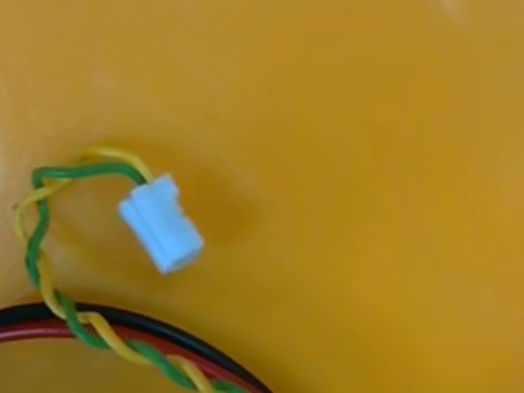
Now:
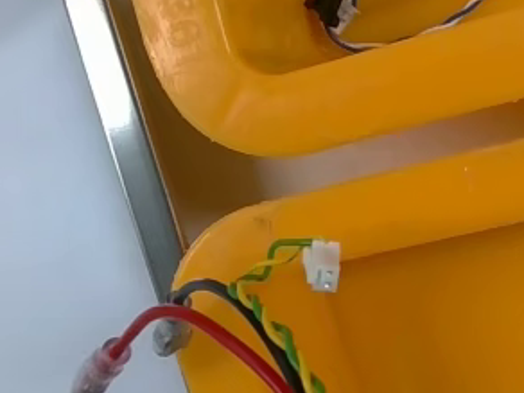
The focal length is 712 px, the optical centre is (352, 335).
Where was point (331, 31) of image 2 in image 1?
out of view
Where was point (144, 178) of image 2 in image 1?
out of view
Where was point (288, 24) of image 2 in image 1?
out of view
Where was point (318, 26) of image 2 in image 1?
out of view
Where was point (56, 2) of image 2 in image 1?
out of view
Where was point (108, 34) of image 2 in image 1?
out of view
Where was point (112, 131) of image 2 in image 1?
out of view
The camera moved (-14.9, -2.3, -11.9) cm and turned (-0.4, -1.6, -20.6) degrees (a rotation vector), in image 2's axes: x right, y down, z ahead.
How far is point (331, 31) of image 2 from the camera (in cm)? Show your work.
Match in image 1: out of view, so can't triangulate
Depth by eye ≈ 18.4 cm
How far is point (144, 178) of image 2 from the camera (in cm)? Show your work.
Match in image 1: out of view, so can't triangulate
Depth by eye ≈ 18.1 cm
